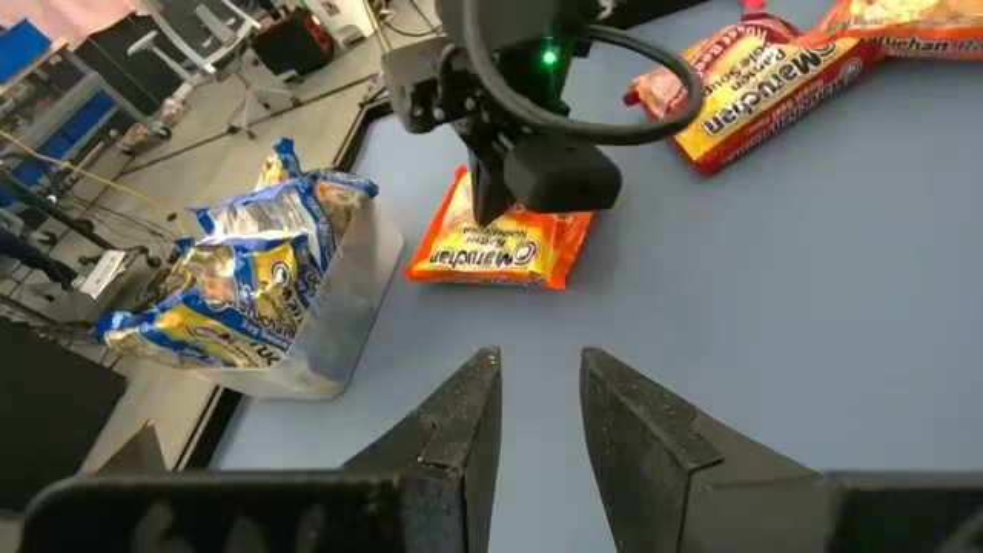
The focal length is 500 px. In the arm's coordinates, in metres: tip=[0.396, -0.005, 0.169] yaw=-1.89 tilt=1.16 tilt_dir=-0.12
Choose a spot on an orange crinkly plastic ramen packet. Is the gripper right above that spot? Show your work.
Orange crinkly plastic ramen packet: at (919, 28)
Going straight down, the gripper lands: below the picture
Error right in the picture: about 0.218 m
Error up in the picture: about 0.258 m
Picture right, in the arm's axes = (cos(yaw), sin(yaw)) = (cos(-1.89), sin(-1.89)) = (-0.314, -0.949)
Picture up, in the arm's axes = (-sin(yaw), cos(yaw)) = (0.949, -0.314)
Move = error right * picture right + error up * picture up = 0.218 * (-0.314, -0.949) + 0.258 * (0.949, -0.314) = (0.176, -0.288) m
Goal = tip + move = (0.396, -0.005) + (0.176, -0.288) = (0.572, -0.293) m
Distance to move = sqrt(0.176^2 + (-0.288)^2) = 0.338 m
Lined up (within 0.02 m)? 0.338 >= 0.02, so no
